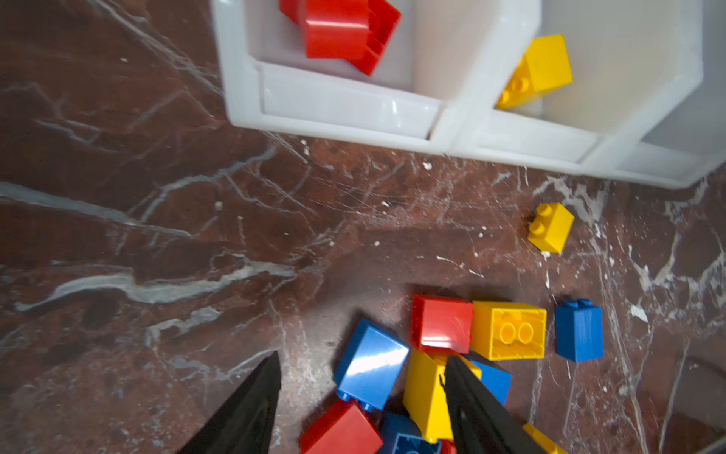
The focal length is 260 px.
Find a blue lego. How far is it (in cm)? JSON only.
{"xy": [374, 356], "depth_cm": 15.6}
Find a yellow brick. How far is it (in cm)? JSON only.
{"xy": [510, 325], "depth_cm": 17.9}
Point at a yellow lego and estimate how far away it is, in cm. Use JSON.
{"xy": [543, 73], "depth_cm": 17.2}
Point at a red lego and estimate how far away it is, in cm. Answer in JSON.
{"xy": [344, 432], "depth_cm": 15.0}
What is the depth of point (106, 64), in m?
0.133
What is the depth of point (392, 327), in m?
0.176
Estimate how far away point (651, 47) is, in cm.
15.1
